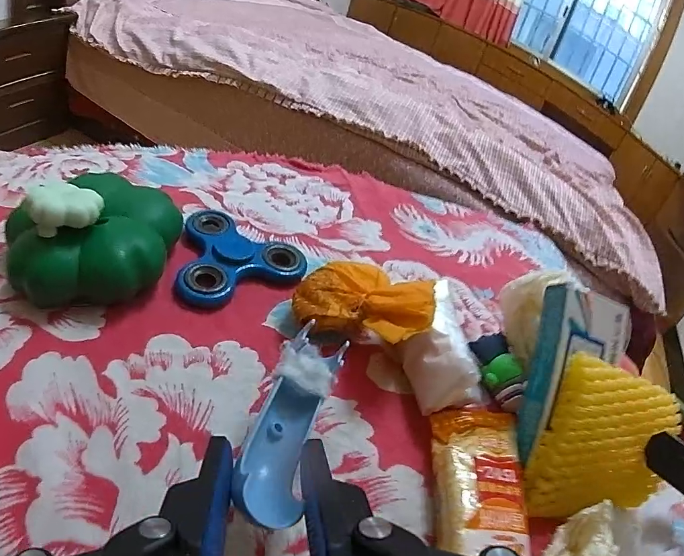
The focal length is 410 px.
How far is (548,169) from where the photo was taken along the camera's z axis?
2.823 feet

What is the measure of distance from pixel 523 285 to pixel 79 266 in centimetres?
22.2

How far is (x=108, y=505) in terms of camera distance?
10.6 centimetres

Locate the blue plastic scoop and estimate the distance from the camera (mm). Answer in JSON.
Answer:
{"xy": [284, 430], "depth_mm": 121}

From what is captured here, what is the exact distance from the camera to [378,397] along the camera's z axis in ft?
0.597

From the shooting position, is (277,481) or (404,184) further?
(404,184)

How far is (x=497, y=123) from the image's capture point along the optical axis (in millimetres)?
1168

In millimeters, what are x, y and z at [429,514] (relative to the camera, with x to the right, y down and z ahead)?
(39, 93, 145)

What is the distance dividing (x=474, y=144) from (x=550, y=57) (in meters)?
2.916

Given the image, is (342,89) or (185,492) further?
(342,89)

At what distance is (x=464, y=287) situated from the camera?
10.92 inches

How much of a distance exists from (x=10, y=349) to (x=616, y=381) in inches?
10.59

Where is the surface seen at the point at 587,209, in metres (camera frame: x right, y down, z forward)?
(0.496, -0.153, 0.718)

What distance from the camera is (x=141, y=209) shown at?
0.189 metres

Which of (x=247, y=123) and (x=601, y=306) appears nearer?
(x=601, y=306)

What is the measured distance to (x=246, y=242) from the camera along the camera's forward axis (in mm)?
216

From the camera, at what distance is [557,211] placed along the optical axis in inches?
28.09

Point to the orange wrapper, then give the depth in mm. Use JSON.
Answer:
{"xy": [359, 299], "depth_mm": 193}

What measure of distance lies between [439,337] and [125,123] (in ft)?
4.241
